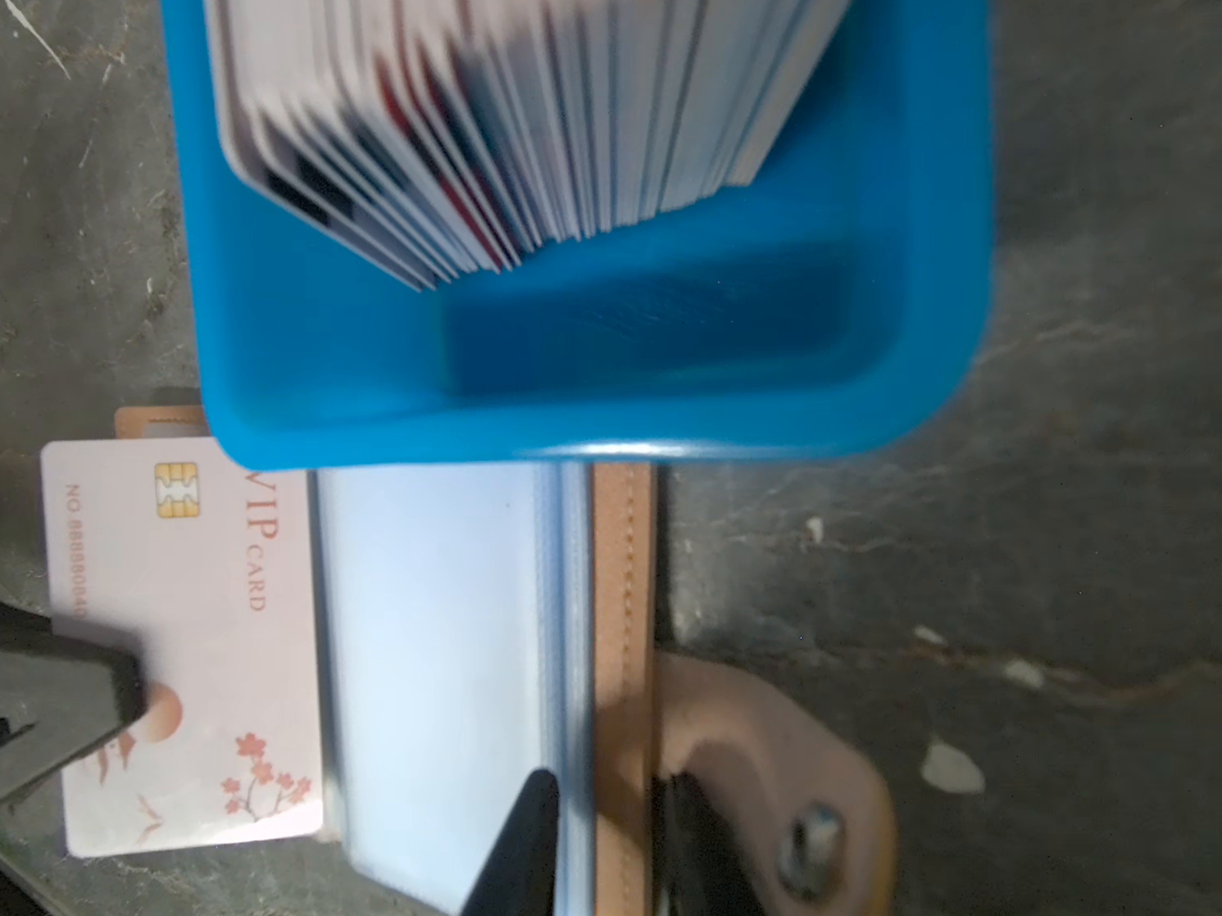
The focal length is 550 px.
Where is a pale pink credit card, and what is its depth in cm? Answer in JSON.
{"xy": [179, 549], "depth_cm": 12.2}
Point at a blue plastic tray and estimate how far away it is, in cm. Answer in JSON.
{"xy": [769, 324], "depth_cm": 8.4}
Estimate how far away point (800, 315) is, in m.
0.08
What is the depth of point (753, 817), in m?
0.09
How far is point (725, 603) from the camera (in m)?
0.09
